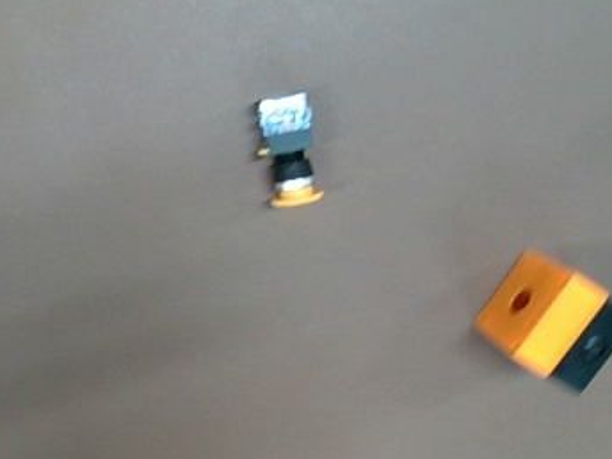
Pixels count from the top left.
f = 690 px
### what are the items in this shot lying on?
A plain grey-brown surface

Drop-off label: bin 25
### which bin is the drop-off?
Bin 25

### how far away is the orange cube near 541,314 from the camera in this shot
19.8 inches

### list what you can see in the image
A small black part with a yellow-orange cap and a silvery end, and an orange and black block with a hole in it.

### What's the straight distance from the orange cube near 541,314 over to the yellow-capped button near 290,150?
8.4 inches

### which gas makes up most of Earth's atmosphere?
Nitrogen

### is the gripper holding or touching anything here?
No, there's no gripper visible and nothing is being held.

